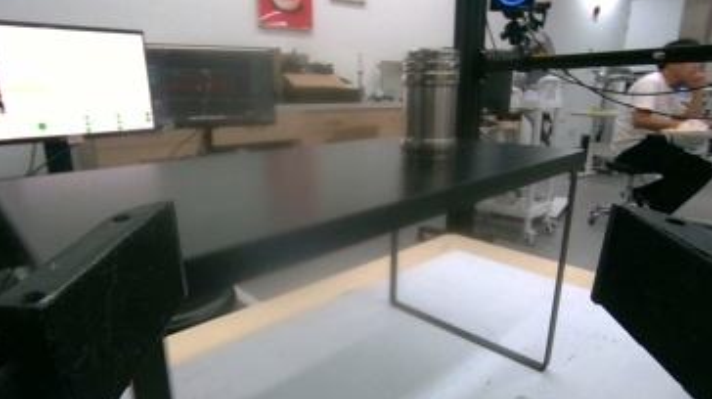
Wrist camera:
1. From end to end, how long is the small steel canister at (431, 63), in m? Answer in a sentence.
Lengthwise, the small steel canister at (431, 63) comes in at around 0.075 m.
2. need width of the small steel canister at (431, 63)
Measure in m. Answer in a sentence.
The physical width of the small steel canister at (431, 63) comes out to 0.037 m.
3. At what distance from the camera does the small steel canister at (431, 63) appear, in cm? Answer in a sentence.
Along the camera's viewing axis, the small steel canister at (431, 63) is 29.6 cm out.
